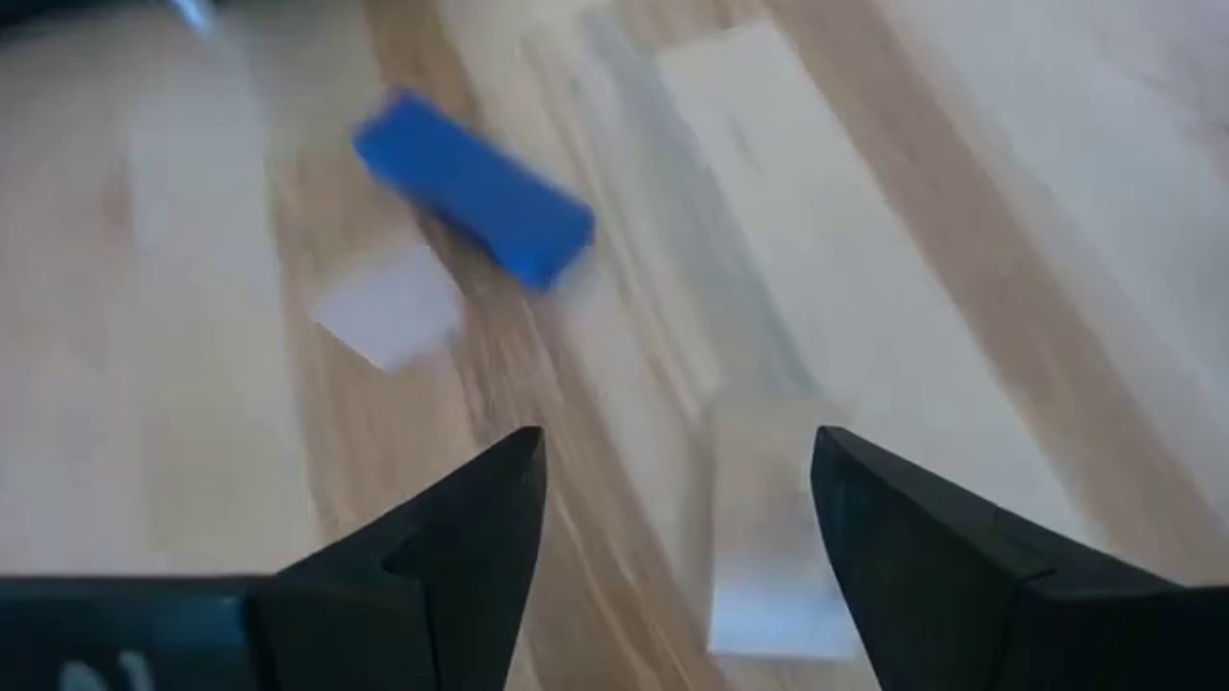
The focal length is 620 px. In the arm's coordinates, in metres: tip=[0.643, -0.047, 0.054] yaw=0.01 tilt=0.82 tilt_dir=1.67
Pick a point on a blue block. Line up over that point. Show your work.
Blue block: at (473, 189)
Going straight down, the gripper lands at: (679, 521)
Error right in the picture: about -0.058 m
Error up in the picture: about 0.097 m
Picture right, in the arm's axes = (cos(yaw), sin(yaw)) = (cos(0.01), sin(0.01)) = (1.000, 0.010)
Picture up, in the arm's axes = (-sin(yaw), cos(yaw)) = (-0.010, 1.000)
Move = error right * picture right + error up * picture up = -0.058 * (1.000, 0.010) + 0.097 * (-0.010, 1.000) = (-0.059, 0.096) m
Target = tip + move = (0.643, -0.047) + (-0.059, 0.096) = (0.584, 0.049) m
Distance to move = sqrt((-0.059)^2 + 0.096^2) = 0.113 m
Lined up before the move (within 0.02 m)? 0.113 >= 0.02, so no
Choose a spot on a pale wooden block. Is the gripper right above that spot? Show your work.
Pale wooden block: at (771, 538)
Going straight down, the gripper lands at: (679, 521)
Error right in the picture: about 0.023 m
Error up in the picture: about -0.004 m
Picture right, in the arm's axes = (cos(yaw), sin(yaw)) = (cos(0.01), sin(0.01)) = (1.000, 0.010)
Picture up, in the arm's axes = (-sin(yaw), cos(yaw)) = (-0.010, 1.000)
Move = error right * picture right + error up * picture up = 0.023 * (1.000, 0.010) + (-0.004) * (-0.010, 1.000) = (0.023, -0.004) m
Target = tip + move = (0.643, -0.047) + (0.023, -0.004) = (0.666, -0.051) m
Distance to move = sqrt(0.023^2 + (-0.004)^2) = 0.023 m
Lined up (within 0.02 m)? 0.023 >= 0.02, so no
